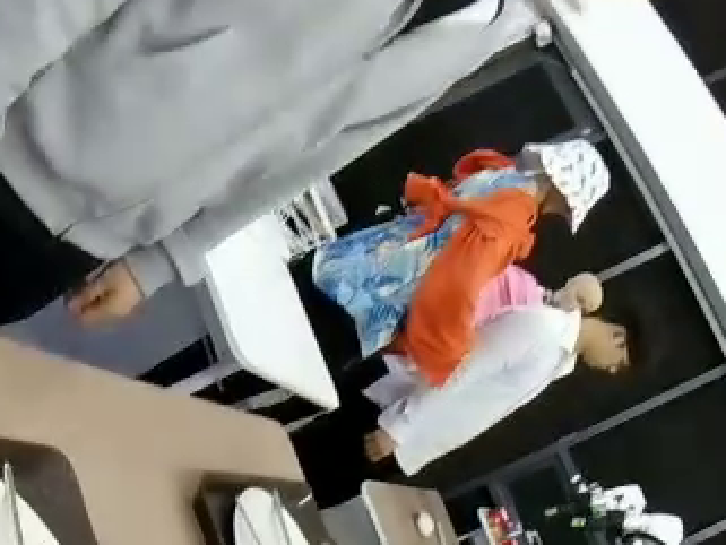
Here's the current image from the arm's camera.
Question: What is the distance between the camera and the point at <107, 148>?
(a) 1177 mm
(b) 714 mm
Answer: (b) 714 mm

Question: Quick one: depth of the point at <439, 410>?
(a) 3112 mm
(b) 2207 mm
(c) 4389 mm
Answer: (b) 2207 mm

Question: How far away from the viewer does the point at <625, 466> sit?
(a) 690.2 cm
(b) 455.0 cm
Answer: (b) 455.0 cm

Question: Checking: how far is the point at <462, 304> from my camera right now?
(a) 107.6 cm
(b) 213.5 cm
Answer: (b) 213.5 cm

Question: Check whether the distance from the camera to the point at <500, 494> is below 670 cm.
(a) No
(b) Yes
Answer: (b) Yes

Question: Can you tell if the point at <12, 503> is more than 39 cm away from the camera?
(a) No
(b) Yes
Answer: (b) Yes

